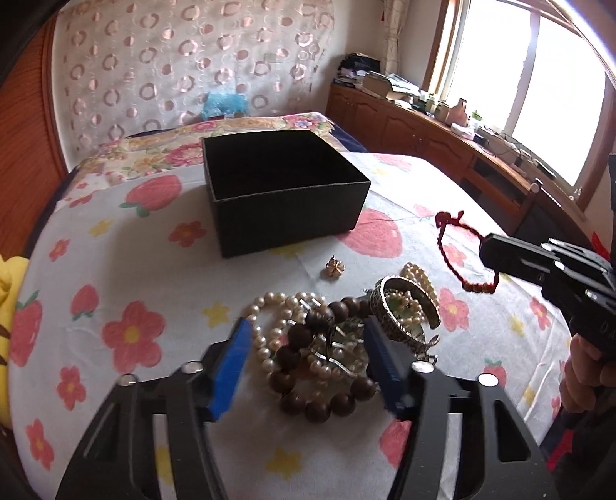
With point (456, 132) set to zero depth, point (317, 75) sits at 61 centimeters.
Measured from the camera, point (133, 276) is 16 centimeters away.
A straight line from point (156, 88) to point (451, 116) would be 216 centimeters long.
Point (451, 116) is at a depth of 117 centimeters.
The depth of point (330, 170) is 23 centimeters.
The depth of point (465, 345) is 16 centimeters.
